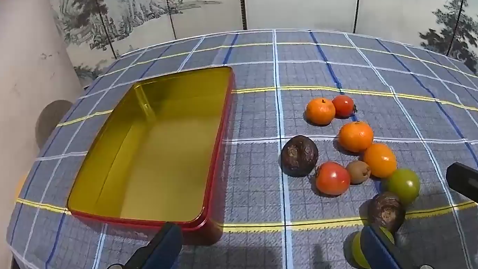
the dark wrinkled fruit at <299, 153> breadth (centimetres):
3.9
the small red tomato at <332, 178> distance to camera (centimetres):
19.2
